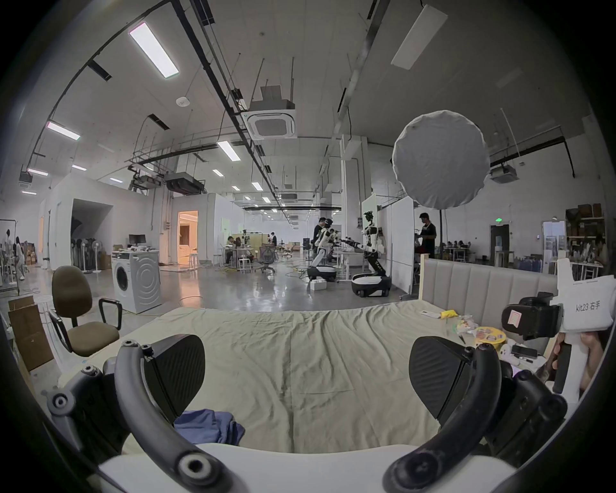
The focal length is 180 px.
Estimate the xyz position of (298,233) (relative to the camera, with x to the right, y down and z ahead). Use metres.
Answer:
(-0.400, -0.572, 7.686)

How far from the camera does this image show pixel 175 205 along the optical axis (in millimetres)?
6485

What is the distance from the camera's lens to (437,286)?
3.676ft

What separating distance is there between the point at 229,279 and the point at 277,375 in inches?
180.04

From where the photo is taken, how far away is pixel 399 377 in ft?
1.639

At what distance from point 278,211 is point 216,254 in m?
3.205

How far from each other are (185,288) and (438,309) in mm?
4349

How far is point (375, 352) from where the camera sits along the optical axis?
2.267ft

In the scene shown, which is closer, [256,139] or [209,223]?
[256,139]

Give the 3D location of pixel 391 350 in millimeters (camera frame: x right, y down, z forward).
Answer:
(377, 467, 692)

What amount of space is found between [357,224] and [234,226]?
532.3 centimetres

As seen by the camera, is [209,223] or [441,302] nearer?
[441,302]

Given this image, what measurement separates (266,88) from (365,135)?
412.4 cm

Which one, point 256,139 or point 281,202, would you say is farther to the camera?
point 281,202

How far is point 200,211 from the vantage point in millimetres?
6689

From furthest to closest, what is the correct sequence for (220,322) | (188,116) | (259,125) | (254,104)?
(188,116), (259,125), (254,104), (220,322)

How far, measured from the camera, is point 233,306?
2651 millimetres

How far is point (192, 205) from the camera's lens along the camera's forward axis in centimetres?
663.8

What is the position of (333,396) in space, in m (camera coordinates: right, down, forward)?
(0.079, 0.472, 0.449)

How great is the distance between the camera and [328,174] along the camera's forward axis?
7569 millimetres

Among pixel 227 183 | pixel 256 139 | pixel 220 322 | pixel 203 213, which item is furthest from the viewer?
pixel 227 183

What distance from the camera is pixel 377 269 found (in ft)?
10.362

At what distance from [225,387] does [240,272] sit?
5.726 meters
